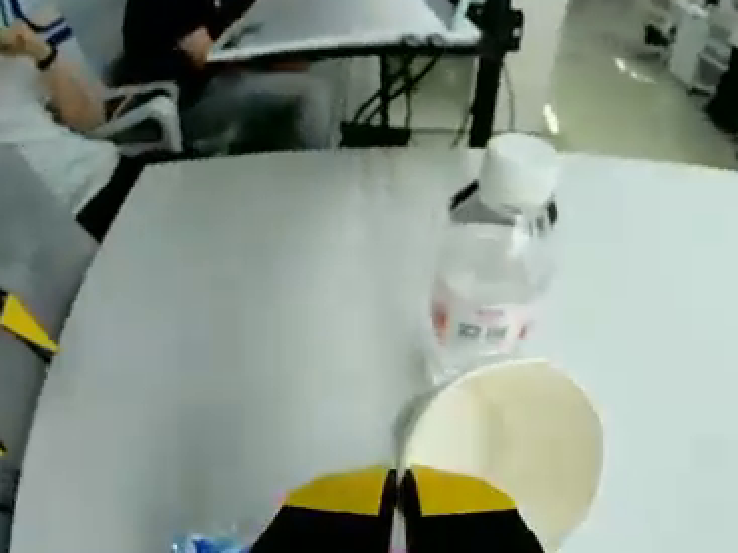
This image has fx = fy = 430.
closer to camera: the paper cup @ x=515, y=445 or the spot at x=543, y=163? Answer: paper cup @ x=515, y=445
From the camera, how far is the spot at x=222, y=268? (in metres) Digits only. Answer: 0.355
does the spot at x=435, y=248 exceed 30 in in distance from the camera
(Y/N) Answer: N
